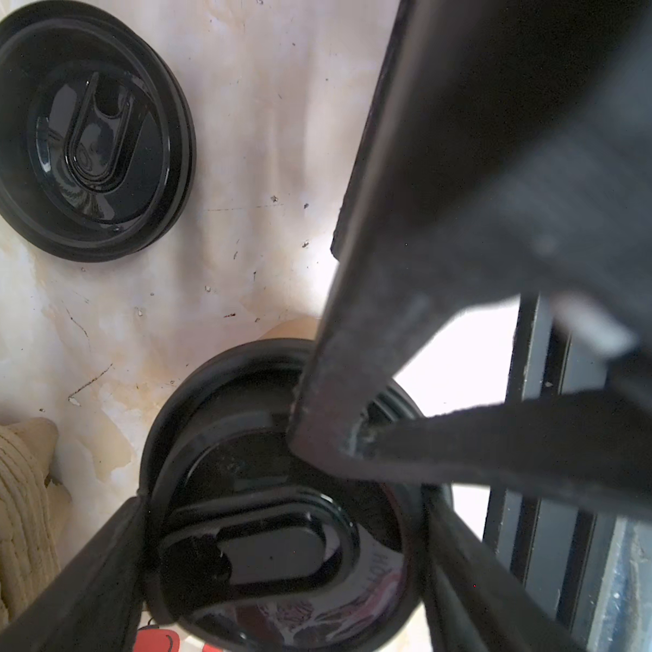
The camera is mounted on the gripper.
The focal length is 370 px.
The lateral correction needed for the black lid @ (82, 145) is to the left.
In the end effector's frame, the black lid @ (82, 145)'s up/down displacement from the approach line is eight centimetres up.
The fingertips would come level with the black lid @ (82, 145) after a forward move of twelve centimetres.
